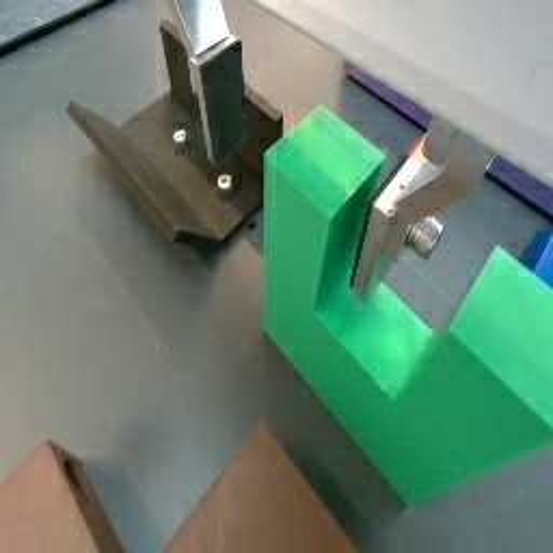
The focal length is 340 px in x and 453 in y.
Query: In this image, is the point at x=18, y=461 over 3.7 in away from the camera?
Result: Yes.
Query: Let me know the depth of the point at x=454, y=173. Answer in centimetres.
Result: 8.7 cm.
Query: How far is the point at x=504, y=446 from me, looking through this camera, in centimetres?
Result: 9.3 cm.
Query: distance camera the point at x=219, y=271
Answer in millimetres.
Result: 213 mm.
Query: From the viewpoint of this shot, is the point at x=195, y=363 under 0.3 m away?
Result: Yes.
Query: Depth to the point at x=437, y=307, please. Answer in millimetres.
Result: 204 mm.
